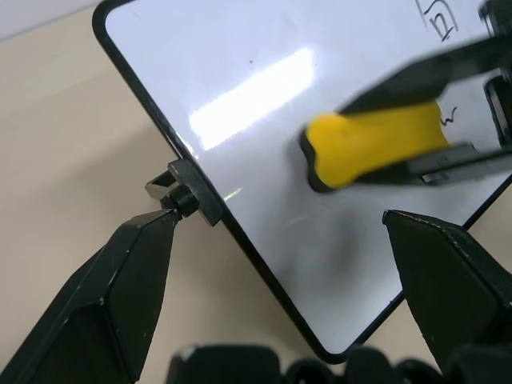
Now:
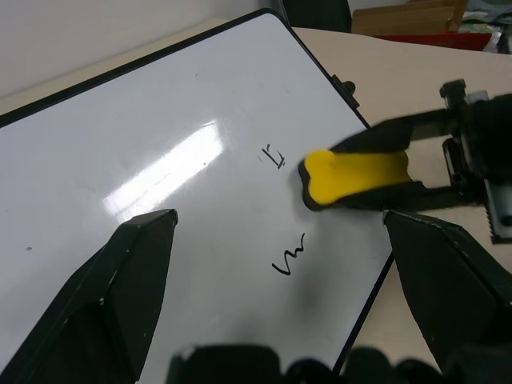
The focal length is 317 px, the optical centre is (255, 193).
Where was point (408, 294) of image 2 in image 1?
on the gripper
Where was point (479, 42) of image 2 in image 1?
out of view
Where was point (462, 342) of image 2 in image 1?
on the gripper
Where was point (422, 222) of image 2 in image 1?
on the gripper
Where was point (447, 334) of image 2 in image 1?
on the gripper
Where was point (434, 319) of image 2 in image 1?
on the gripper
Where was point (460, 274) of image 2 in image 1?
on the gripper
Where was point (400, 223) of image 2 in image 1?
on the gripper
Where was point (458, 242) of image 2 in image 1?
on the gripper
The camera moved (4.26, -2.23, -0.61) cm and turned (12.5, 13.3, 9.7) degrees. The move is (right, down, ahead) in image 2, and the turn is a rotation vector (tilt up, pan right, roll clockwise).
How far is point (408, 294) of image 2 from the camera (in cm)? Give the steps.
Same point in image 1: it moves with the camera, so can't triangulate
Estimated depth ≈ 9.1 cm
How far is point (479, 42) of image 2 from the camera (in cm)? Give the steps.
Same point in image 1: out of view, so can't triangulate
Estimated depth ≈ 88.5 cm
